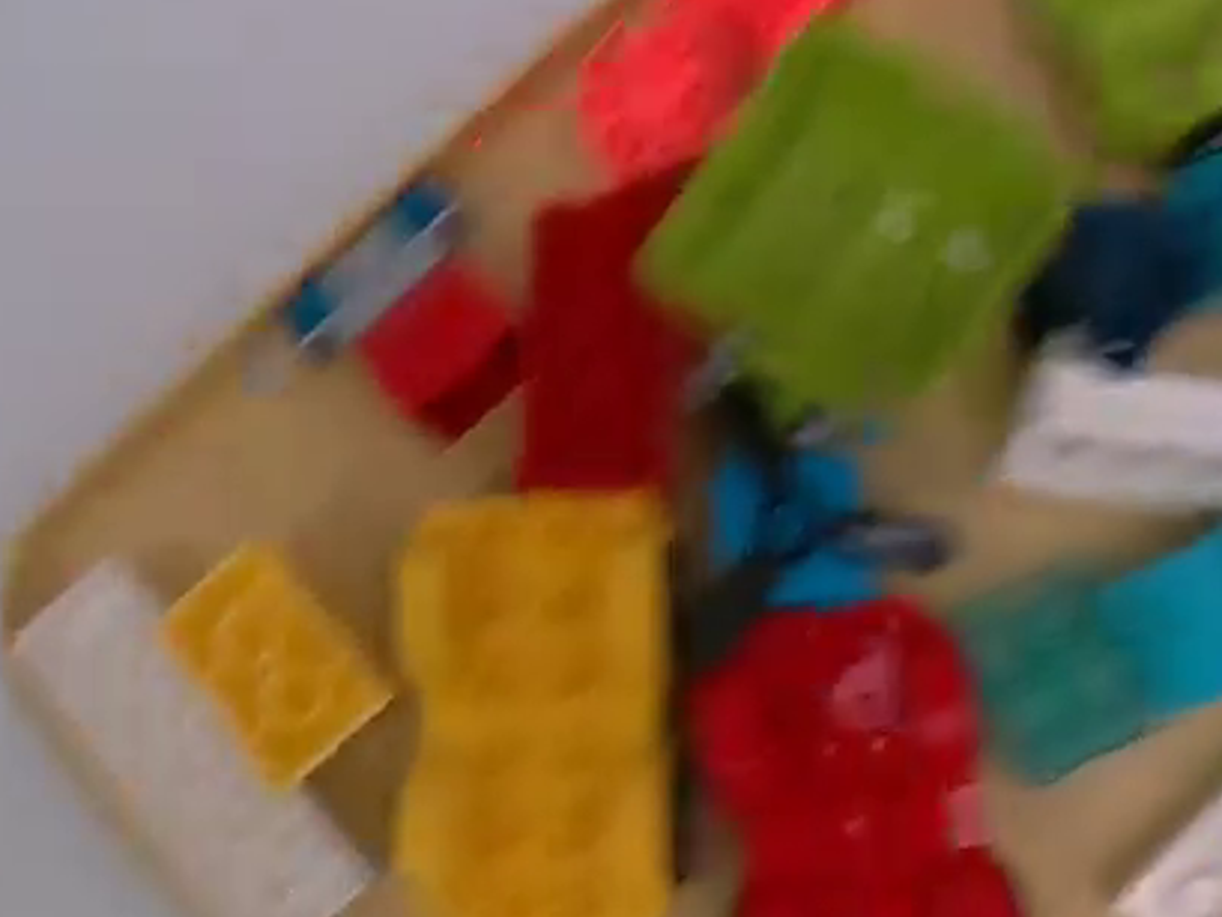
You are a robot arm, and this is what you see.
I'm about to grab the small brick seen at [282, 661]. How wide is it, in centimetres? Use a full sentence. Side to side, the width of the small brick seen at [282, 661] is about 3.4 centimetres.
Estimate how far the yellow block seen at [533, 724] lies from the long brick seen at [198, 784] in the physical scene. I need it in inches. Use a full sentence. The estimated distance from the yellow block seen at [533, 724] to the long brick seen at [198, 784] is 3.4 inches.
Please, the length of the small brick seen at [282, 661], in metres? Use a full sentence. A ruler laid along the small brick seen at [282, 661] would read about 0.049 metres.
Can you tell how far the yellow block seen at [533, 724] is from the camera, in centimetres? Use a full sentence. The estimated depth of the yellow block seen at [533, 724] from the camera is 24.5 centimetres.
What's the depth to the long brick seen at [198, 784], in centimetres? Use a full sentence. Looking through the camera, the long brick seen at [198, 784] is about 26.9 centimetres away.
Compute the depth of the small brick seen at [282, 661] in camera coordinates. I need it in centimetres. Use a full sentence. Along the camera's viewing axis, the small brick seen at [282, 661] is 26.2 centimetres out.
